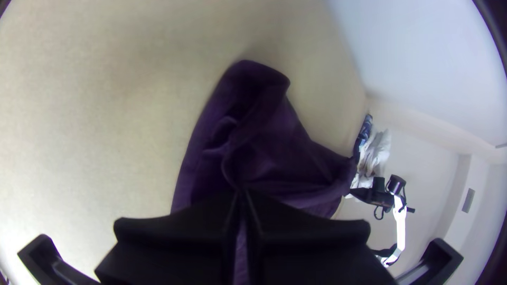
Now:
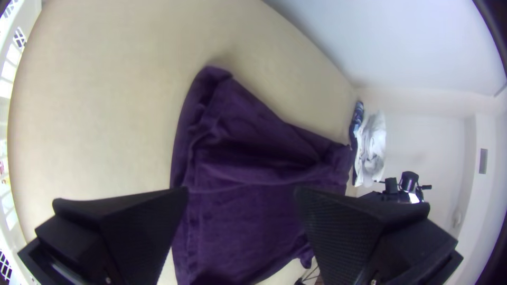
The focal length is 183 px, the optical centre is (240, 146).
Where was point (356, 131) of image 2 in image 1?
[361, 146]
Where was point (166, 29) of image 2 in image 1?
out of view
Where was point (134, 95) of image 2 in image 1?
[127, 94]
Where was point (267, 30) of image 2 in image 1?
[315, 25]
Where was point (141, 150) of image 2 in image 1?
[134, 180]
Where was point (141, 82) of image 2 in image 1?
[141, 72]
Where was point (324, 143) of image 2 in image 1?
[335, 159]
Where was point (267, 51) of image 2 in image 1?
[311, 51]
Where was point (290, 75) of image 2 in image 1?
[325, 83]
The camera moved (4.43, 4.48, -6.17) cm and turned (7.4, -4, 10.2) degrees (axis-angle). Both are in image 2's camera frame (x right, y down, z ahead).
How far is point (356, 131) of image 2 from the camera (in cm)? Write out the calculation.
Match in image 1: (361, 146)
Lens distortion: too large to triangulate
Estimated depth ≈ 60.8 cm
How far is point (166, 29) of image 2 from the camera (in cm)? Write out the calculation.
Match in image 1: out of view, so can't triangulate
Estimated depth ≈ 16.9 cm
